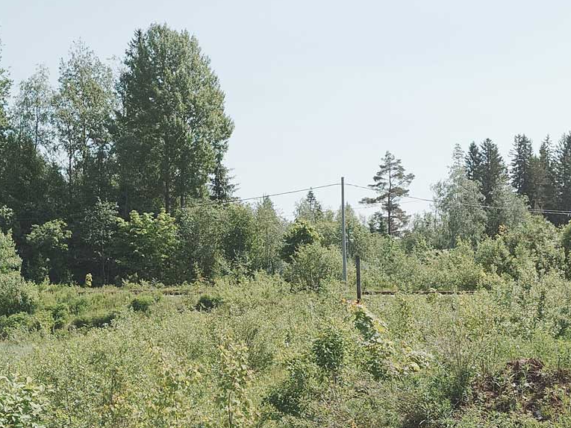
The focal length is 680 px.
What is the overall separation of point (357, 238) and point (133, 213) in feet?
38.1

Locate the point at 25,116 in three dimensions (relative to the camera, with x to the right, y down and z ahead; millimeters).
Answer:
(-16546, -6130, 42648)

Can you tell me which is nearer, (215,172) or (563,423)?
(563,423)

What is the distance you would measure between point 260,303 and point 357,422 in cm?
1283

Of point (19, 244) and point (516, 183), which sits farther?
point (516, 183)

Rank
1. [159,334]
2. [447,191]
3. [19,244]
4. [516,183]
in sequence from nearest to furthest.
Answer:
[159,334], [19,244], [447,191], [516,183]

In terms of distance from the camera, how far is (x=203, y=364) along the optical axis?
8.65 m

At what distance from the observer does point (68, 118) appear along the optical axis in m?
42.8

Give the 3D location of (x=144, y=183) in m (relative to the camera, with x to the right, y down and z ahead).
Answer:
(-8.30, -1.71, 39.36)

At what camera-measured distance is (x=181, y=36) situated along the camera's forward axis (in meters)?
41.0

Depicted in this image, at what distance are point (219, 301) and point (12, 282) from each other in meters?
8.67

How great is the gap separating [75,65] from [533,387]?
140ft

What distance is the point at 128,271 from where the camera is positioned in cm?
3552

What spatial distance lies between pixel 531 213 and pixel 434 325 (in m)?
52.2

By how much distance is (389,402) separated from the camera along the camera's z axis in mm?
7140

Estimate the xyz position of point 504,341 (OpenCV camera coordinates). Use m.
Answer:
(2.73, 1.62, 8.66)

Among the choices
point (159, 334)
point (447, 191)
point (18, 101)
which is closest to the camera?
point (159, 334)

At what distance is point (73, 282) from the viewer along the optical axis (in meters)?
34.3

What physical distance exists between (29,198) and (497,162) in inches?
1989

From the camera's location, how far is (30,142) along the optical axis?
135ft

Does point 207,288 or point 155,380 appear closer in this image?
point 155,380

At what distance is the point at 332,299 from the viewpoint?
54.0ft

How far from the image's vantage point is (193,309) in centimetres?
2429
